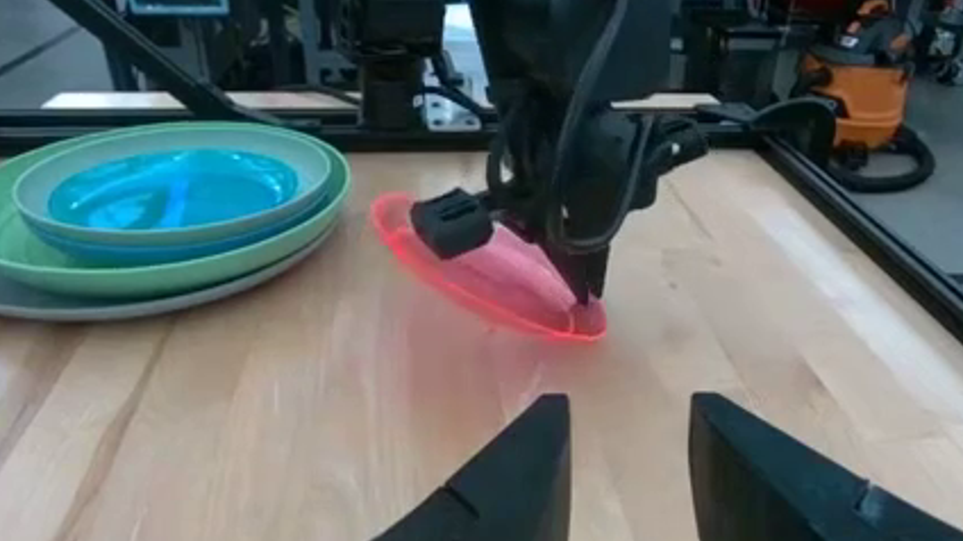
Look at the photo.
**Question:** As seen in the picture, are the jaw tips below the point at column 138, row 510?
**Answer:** no

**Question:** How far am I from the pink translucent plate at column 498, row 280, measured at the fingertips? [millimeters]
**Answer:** 335 mm

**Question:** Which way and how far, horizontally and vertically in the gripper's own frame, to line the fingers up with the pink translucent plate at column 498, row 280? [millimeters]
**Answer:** left: 44 mm; down: 89 mm

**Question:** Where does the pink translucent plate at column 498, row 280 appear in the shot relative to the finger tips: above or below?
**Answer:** above

